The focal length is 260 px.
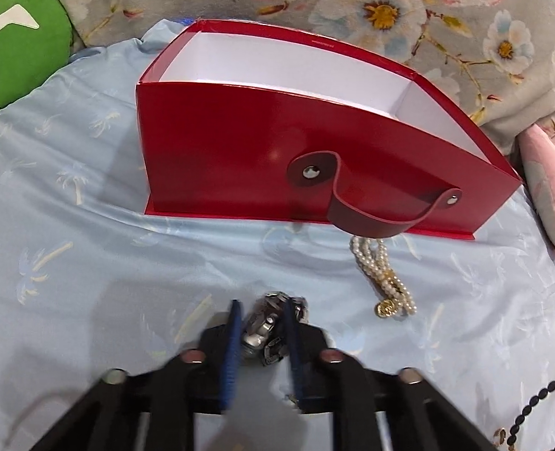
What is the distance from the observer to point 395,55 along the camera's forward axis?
41.0 centimetres

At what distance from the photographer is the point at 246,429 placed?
0.305ft

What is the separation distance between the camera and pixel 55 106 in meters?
0.220

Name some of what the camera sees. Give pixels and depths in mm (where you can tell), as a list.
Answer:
- silver watch [262, 332]: 109 mm
- pearl bracelet [383, 280]
- red open box [240, 154]: 134 mm

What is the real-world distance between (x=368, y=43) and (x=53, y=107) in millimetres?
529

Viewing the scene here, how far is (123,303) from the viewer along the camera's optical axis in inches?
4.62

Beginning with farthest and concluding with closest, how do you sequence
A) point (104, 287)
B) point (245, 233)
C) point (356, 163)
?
point (245, 233)
point (356, 163)
point (104, 287)

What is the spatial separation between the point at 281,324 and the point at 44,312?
0.437ft

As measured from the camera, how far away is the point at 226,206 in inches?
6.44

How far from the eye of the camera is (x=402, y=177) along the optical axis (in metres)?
0.157

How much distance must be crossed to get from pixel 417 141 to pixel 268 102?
0.295 ft

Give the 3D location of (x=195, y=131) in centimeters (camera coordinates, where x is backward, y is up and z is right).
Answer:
(-11.9, 4.6, -3.9)

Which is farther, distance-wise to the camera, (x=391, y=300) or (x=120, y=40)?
(x=120, y=40)

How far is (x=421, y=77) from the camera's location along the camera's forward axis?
0.305m

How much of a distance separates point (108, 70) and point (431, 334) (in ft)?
1.552

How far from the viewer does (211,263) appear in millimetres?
146

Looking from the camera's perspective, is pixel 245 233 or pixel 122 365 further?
pixel 245 233

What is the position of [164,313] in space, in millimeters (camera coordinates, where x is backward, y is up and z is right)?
(-121, -45, -58)
